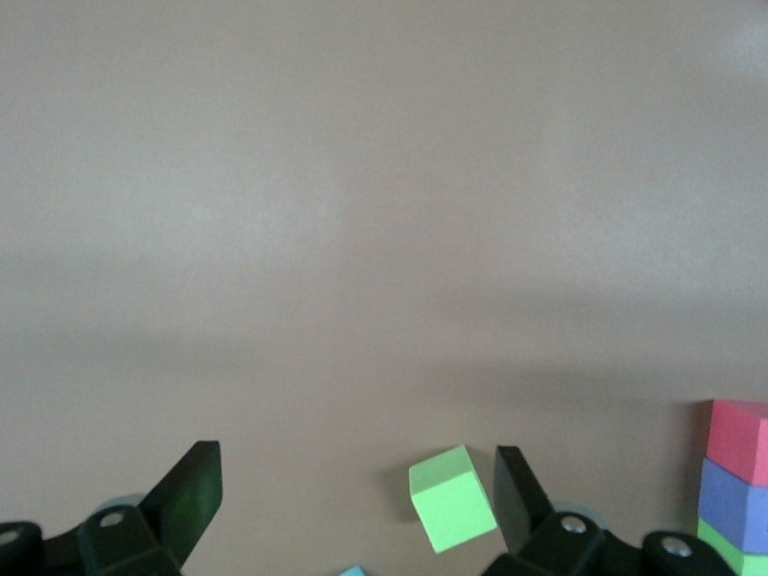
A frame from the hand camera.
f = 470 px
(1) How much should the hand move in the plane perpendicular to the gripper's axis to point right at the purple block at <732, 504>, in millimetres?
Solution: right: 323 millimeters, then down: 152 millimeters
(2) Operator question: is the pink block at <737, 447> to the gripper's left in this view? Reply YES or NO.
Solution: NO
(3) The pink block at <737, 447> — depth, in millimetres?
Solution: 418 millimeters
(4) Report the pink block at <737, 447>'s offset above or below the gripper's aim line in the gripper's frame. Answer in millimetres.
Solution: down: 99 millimeters
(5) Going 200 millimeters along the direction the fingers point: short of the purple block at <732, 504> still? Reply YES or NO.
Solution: YES
